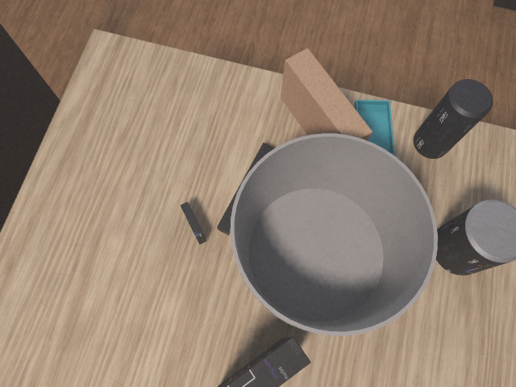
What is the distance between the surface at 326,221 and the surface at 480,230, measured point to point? Around 0.194 metres.
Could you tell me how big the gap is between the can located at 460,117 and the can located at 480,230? Around 0.095 metres.
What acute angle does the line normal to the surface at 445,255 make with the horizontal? Around 0 degrees.
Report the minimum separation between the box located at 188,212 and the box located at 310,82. Around 0.202 metres.
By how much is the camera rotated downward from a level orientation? Around 72 degrees.
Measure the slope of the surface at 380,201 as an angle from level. Around 82 degrees.
